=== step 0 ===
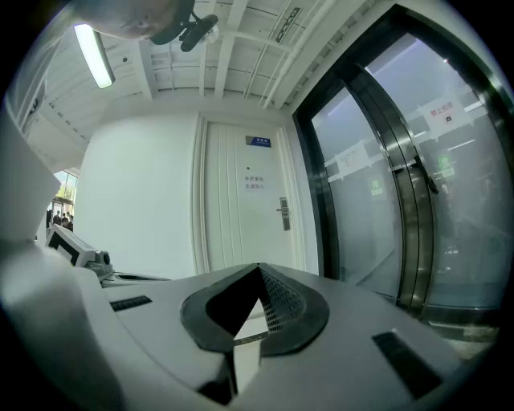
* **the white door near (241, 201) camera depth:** 107.0 centimetres
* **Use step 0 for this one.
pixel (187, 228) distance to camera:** 83.5 centimetres
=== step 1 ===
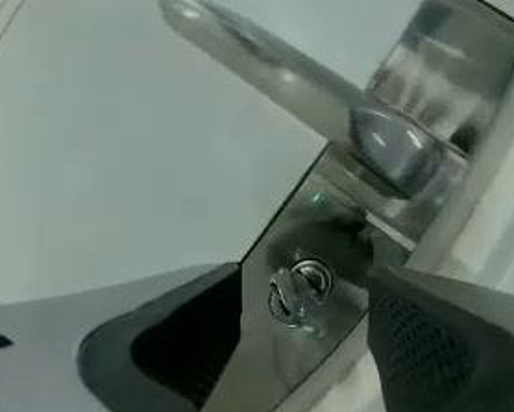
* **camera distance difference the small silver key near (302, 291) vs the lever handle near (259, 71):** 5.4 centimetres
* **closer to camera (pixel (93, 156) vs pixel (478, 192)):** pixel (478, 192)
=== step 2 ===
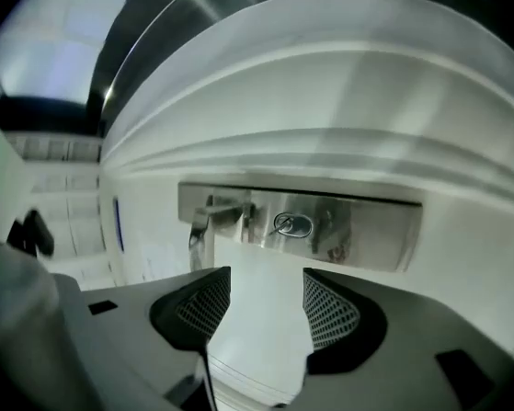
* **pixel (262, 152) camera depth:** 11.5 centimetres
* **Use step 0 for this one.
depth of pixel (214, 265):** 90.0 centimetres
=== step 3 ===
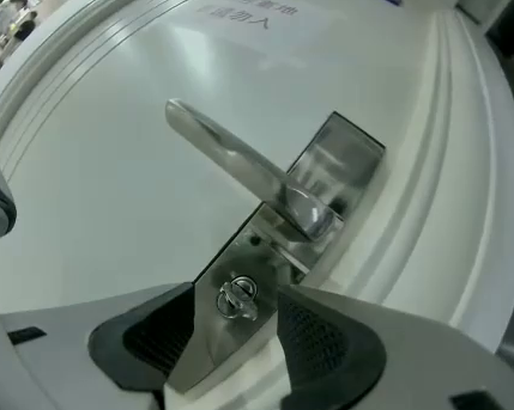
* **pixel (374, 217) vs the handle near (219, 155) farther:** pixel (374, 217)
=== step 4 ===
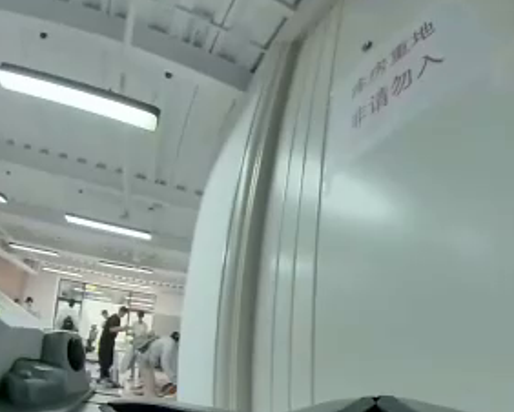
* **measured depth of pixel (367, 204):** 33.3 centimetres
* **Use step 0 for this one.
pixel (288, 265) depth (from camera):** 111.5 centimetres
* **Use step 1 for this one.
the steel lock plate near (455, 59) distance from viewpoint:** 11.4 centimetres
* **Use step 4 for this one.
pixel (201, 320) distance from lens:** 98.6 centimetres
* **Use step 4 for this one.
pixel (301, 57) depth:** 96.5 centimetres
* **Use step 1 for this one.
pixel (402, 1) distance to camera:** 12.5 centimetres
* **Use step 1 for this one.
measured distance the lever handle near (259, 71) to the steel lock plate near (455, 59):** 11.6 centimetres
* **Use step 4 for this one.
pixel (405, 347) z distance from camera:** 20.4 centimetres
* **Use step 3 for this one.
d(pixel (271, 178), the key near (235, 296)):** 10.1 centimetres
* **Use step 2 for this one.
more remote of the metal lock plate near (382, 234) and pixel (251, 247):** pixel (251, 247)
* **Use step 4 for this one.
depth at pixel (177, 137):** 275.1 centimetres
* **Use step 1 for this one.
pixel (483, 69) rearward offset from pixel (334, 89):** 2.9 centimetres
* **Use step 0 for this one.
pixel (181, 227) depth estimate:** 82.1 centimetres
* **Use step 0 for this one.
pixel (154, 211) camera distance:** 75.7 centimetres
